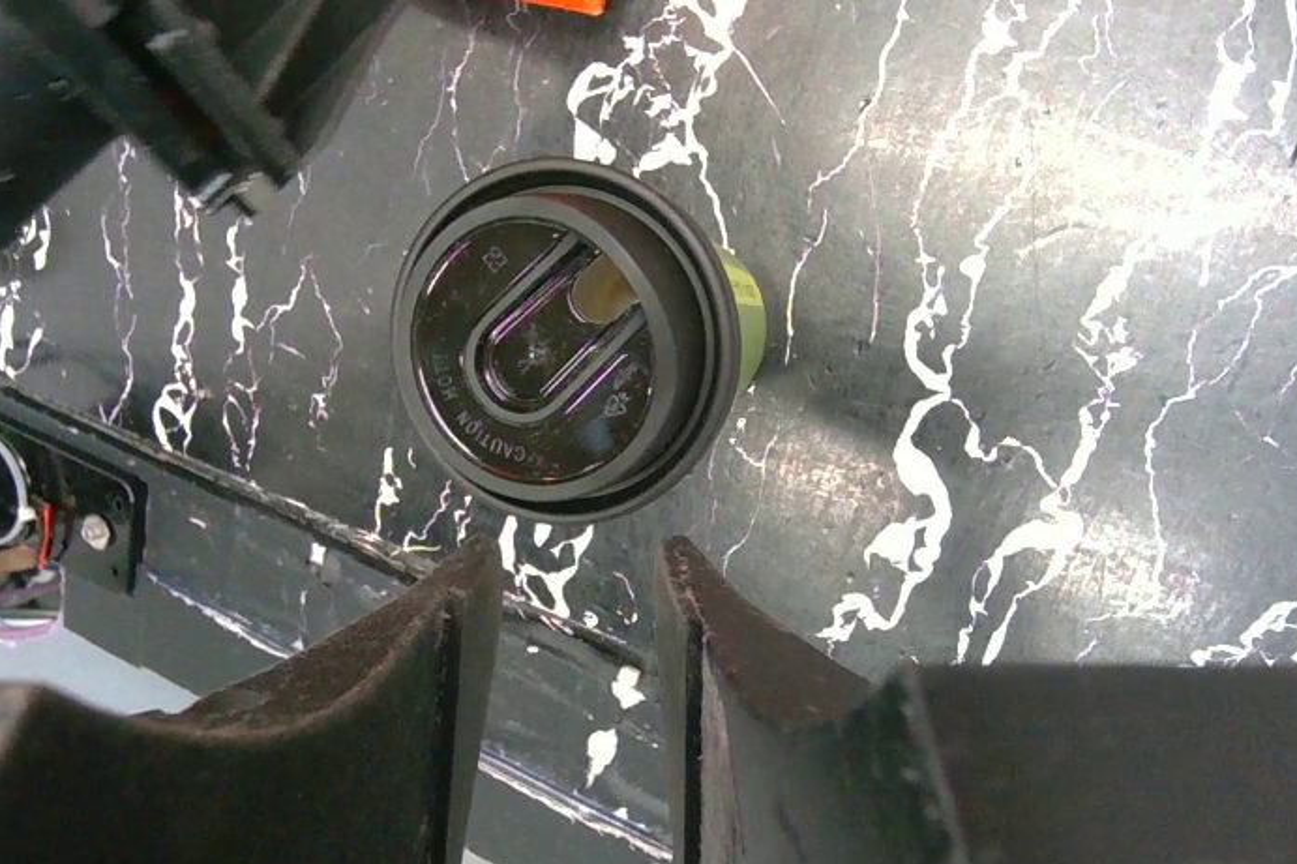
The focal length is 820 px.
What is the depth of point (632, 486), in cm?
19.5
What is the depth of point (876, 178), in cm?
26.8
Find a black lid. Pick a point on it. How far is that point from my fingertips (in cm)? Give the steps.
Where the fingertips would meet: at (571, 554), depth ≈ 14.9 cm
Black lid: at (568, 360), depth ≈ 18.7 cm
Forward = object depth - fingertip depth = 18.7 - 14.9 = 3.8 cm
Right of the fingertips ≈ -0.3 cm
Down from the fingertips ≈ -4.0 cm
Distance = √(forward² + right² + down²) = √(3.8² + (-0.3)² + (-4.0)²) = 5.5 cm
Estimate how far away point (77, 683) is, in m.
0.486
